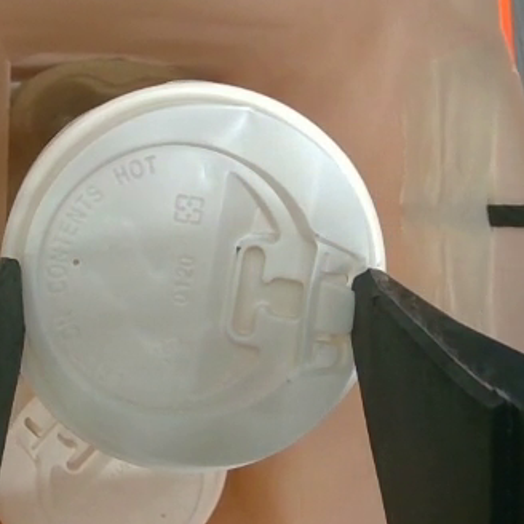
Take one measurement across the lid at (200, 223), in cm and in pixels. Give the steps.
True span ≈ 8.3 cm
Endpoints: (139, 464), (235, 88)
Apparent span = √((235 - 139)² + (464 - 88)²) = 388 px
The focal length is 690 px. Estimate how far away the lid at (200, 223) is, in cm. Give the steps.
Distance = focal length × true span / apparent span = 690 × 8.3 / 388 = 14.8 cm
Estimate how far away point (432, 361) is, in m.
0.10
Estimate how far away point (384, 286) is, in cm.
12.8
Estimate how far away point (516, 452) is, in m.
0.07
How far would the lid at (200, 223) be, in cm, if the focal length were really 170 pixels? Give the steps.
Distance = focal length × true span / apparent span = 170 × 8.3 / 388 = 3.6 cm
